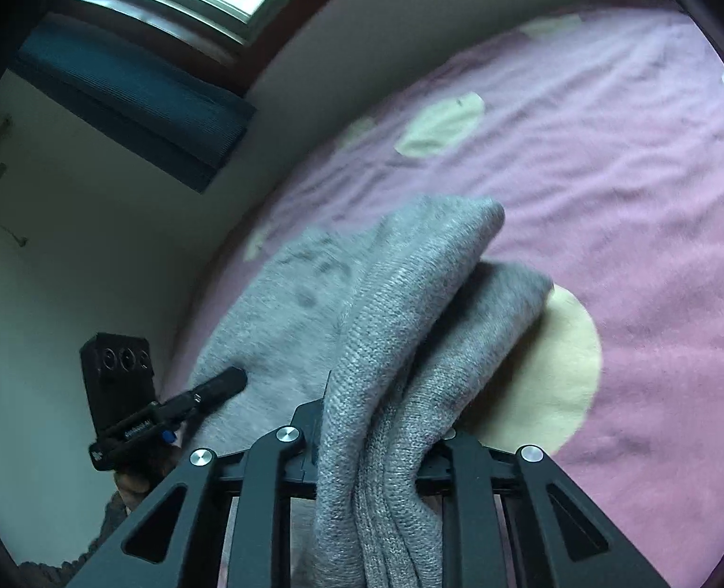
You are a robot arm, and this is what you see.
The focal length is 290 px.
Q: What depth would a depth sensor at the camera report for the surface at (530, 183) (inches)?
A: Somewhere near 7.1 inches.
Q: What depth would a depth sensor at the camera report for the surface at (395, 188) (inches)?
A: Somewhere near 11.9 inches.
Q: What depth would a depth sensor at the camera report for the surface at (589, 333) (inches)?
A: Somewhere near 4.3 inches.
